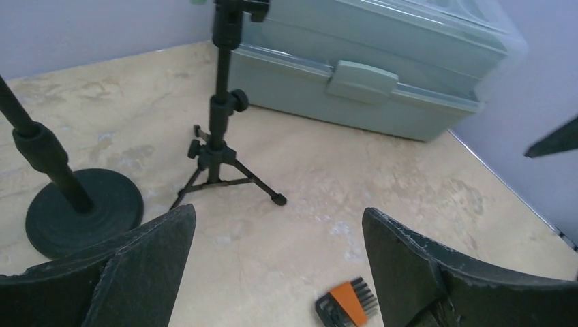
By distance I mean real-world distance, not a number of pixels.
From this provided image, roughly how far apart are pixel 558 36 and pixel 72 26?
2.363 feet

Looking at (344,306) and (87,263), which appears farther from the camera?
(344,306)

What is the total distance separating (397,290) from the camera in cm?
9.9

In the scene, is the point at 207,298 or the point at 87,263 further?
the point at 207,298

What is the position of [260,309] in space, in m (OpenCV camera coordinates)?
(-0.036, 0.161, 0.325)

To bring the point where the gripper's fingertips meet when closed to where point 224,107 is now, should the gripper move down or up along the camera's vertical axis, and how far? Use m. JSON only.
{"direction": "up", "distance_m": 0.075}

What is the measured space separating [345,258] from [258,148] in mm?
200

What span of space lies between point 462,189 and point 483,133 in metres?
0.16

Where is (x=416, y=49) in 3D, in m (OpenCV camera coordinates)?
(0.165, -0.154, 0.388)

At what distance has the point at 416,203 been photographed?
1.535 ft

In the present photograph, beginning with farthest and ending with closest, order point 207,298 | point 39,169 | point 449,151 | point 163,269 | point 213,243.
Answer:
point 449,151, point 213,243, point 207,298, point 39,169, point 163,269

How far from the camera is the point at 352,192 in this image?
445 millimetres

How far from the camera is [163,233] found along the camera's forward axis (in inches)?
4.33

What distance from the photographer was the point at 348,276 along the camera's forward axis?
373 millimetres

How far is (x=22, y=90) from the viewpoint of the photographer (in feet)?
1.29

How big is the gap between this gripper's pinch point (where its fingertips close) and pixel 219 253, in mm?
229

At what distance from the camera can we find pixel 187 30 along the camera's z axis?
0.51 metres

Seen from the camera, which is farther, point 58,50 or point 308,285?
point 58,50

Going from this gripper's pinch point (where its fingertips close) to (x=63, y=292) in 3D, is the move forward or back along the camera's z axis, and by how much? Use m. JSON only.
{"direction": "back", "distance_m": 0.086}

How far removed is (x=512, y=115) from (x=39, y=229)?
0.73 metres

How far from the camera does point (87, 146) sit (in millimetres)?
375

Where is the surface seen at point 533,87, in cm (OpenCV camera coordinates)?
(41.6, -13.4, 50.3)

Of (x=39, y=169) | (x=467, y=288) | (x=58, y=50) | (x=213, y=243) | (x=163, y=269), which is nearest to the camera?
(x=467, y=288)

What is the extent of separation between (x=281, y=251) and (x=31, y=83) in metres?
0.41

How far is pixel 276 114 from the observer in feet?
1.61

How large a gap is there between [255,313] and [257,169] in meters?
0.19

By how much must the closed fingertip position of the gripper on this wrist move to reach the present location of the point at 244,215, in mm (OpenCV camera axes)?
(-55, 41, 232)
